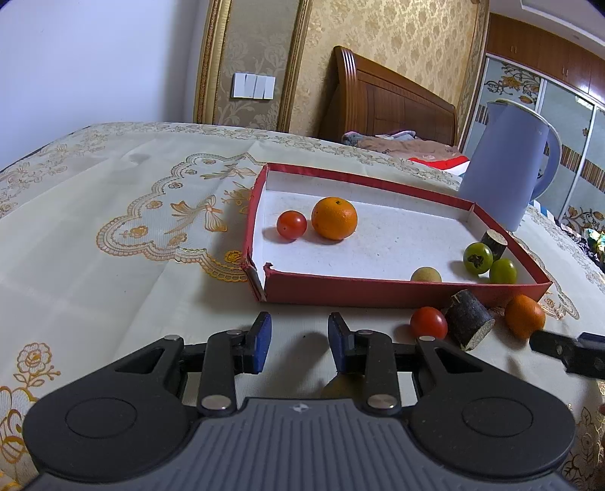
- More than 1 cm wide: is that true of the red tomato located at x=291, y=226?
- Yes.
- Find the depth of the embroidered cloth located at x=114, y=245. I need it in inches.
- 7.9 in.
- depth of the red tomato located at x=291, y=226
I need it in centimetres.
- 24.2 cm.
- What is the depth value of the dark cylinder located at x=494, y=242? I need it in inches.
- 10.6 in.
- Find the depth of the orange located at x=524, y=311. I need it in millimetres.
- 183 mm.
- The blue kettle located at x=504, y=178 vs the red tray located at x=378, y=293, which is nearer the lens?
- The red tray.
